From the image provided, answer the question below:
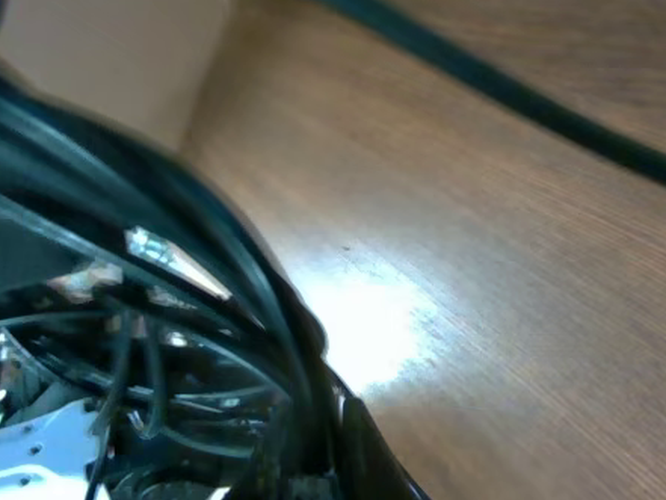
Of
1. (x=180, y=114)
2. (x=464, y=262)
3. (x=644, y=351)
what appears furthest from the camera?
(x=180, y=114)

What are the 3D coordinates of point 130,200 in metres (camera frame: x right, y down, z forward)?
(-0.041, -0.010, 0.098)

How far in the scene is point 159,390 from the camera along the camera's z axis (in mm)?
342

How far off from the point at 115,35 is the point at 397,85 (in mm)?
486

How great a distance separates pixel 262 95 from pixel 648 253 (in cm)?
49.3

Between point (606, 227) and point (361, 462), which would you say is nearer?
point (361, 462)

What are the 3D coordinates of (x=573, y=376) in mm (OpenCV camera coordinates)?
(132, 70, 269)

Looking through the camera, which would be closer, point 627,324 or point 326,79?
point 627,324

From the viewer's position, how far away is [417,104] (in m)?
0.402

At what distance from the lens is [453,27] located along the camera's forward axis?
38.7 centimetres

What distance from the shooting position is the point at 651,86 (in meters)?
0.265

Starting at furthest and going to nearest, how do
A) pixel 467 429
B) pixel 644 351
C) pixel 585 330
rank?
pixel 467 429
pixel 585 330
pixel 644 351

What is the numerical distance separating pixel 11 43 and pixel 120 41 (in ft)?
0.447

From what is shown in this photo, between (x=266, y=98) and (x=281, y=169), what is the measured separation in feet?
0.394

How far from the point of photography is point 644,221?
10.04 inches

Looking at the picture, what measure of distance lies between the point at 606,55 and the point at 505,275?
0.474ft

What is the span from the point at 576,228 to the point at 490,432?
5.22 inches

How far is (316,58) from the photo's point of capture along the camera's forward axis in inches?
21.26

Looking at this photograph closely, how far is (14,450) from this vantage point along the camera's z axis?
30.6 cm

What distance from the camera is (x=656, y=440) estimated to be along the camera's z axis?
23.4cm

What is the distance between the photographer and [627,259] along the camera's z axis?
0.258m

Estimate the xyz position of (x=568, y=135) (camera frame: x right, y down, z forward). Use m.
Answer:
(0.143, -0.070, 0.296)

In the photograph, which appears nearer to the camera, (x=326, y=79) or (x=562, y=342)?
(x=562, y=342)
